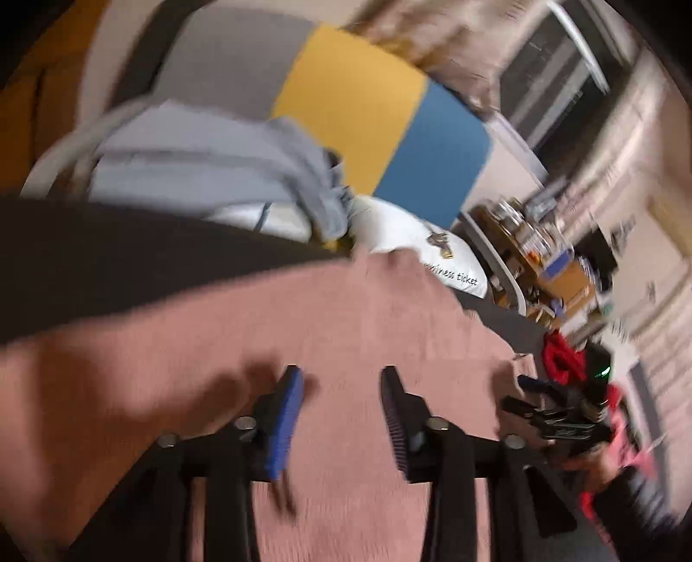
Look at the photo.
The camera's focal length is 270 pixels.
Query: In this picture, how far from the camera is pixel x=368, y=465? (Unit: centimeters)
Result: 14.9 cm
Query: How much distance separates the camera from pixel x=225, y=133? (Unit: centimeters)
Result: 44.5 cm
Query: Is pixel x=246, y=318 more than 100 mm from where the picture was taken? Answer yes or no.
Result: Yes
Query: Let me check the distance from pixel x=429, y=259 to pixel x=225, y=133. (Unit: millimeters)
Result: 582 mm
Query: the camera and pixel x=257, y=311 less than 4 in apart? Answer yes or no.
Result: No
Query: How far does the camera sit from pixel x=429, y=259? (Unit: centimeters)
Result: 67.0 cm
